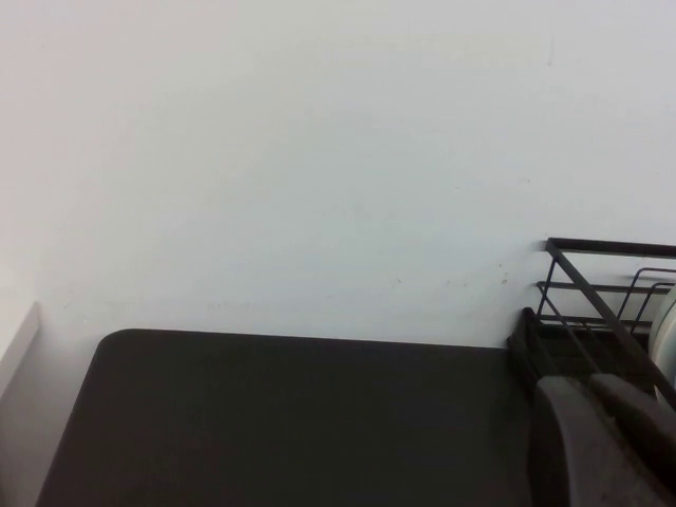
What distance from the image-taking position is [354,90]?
591 mm

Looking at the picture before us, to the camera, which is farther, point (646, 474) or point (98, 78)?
point (98, 78)

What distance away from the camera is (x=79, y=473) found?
1.651ft

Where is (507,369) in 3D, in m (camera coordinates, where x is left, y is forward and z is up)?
(-0.189, 0.697, -0.117)

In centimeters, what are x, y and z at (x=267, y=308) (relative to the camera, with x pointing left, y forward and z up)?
(7.3, 70.0, -5.1)

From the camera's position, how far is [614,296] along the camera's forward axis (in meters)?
0.727

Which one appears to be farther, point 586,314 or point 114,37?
point 586,314

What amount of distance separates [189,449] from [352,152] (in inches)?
12.20

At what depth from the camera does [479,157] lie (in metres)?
0.635

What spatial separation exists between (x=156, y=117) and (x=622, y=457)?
1.853 feet

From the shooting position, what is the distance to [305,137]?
1.998 feet

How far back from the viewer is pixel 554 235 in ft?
2.253

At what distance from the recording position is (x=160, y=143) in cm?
59.9

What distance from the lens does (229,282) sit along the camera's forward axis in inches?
26.74

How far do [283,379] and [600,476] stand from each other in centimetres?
56.9

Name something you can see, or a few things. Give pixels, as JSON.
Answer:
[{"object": "rack", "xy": [592, 306]}]

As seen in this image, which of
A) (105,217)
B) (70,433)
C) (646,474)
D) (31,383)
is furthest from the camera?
(31,383)

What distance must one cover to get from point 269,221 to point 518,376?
1.023 ft
